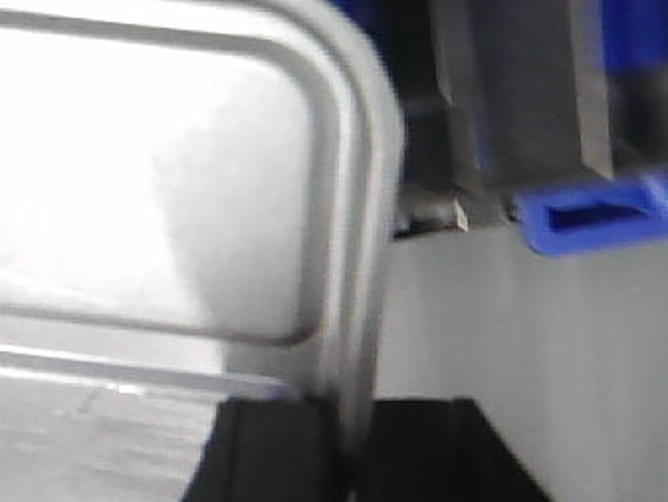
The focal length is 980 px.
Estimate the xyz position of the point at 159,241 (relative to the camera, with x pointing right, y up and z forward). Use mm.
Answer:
(-23, 1, 131)

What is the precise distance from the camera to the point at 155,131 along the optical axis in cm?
12.6

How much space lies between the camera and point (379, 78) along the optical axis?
0.120m

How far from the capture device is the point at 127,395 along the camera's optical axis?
13.5 centimetres

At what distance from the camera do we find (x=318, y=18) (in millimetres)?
119

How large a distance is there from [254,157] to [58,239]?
0.096 ft

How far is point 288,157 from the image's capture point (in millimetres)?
126

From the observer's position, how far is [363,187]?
0.124 m

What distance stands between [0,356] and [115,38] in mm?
46

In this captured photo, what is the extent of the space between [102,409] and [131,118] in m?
0.041

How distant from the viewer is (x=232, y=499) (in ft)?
0.298

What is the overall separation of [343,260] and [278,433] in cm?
3.1

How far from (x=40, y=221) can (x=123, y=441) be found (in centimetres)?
3.4

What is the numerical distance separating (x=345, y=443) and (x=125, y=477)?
0.049 metres

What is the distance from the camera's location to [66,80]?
0.126 metres

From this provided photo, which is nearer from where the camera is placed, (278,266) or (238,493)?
(238,493)

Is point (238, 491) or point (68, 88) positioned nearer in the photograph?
point (238, 491)

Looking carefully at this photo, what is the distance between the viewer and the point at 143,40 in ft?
0.408

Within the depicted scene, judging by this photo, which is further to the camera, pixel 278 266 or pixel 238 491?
pixel 278 266

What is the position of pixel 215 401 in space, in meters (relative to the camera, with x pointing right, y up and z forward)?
(-0.016, -0.020, 0.133)

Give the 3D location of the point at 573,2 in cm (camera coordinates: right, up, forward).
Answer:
(6.6, 6.9, 26.6)
